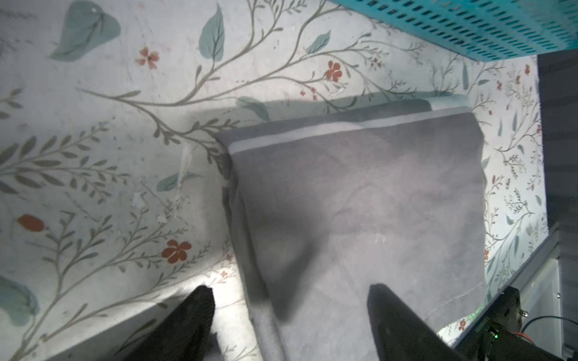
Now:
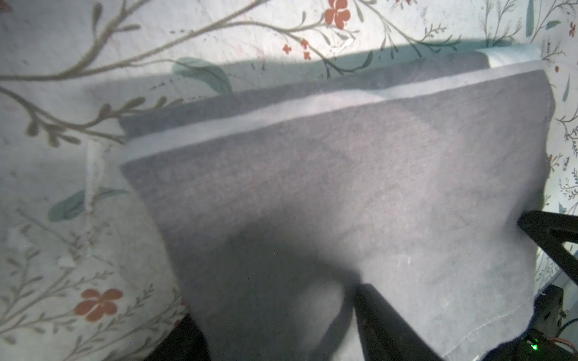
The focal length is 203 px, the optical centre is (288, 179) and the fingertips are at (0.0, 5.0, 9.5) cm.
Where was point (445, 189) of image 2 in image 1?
[408, 191]
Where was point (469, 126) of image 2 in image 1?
[419, 147]
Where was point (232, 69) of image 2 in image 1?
[269, 104]
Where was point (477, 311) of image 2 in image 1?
[440, 291]
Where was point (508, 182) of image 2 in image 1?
[454, 189]
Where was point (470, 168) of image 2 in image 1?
[424, 176]
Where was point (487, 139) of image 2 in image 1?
[434, 157]
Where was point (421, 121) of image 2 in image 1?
[386, 143]
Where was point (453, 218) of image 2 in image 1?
[416, 214]
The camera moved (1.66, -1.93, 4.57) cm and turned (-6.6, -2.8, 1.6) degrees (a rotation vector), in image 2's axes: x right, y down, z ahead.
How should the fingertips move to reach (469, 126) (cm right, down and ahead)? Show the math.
Same point in image 1: (419, 147)
Lens distortion: small
Without the rotation = (419, 147) rotated by (6.6, 2.8, -1.6) degrees = (436, 117)
Parallax in x = 436 − 469 = -33 px
Pixels from centre = 436 − 288 = 148 px
Depth = (focal length × move right − pixels from centre × move ahead) ÷ parallax = (203 × 1.66 − 148 × 4.57) ÷ (-33) = (336.98 − 676.36) ÷ (-33) = -339.38 ÷ (-33) = 10.3 cm
Right of the camera ≈ 9.3 cm
Down from the camera ≈ -2.5 cm
From the fingertips = (right, down, depth) − fingertips = (9.3, -2.5, 10.3) − (0.0, 5.0, 9.5) = (9.3, -7.5, 0.8) cm
Between the fingers? no
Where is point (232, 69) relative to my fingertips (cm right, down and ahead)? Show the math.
Same point in image 1: (269, 104)
Lens distortion: small
Without the rotation = (269, 104) rotated by (6.6, 2.8, -1.6) degrees = (276, 77)
Parallax in x = 276 − 232 = 44 px
Pixels from centre = 276 − 288 = -12 px
Depth = (focal length × move right − pixels from centre × move ahead) ÷ parallax = (203 × 1.66 − (-12) × 4.57) ÷ 44 = (336.98 − (-54.84)) ÷ 44 = 391.82 ÷ 44 = 8.9 cm
Right of the camera ≈ -2.4 cm
Down from the camera ≈ -4.5 cm
From the fingertips = (right, down, depth) − fingertips = (-2.4, -4.5, 8.9) − (0.0, 5.0, 9.5) = (-2.4, -9.5, -0.6) cm
Between the fingers? no
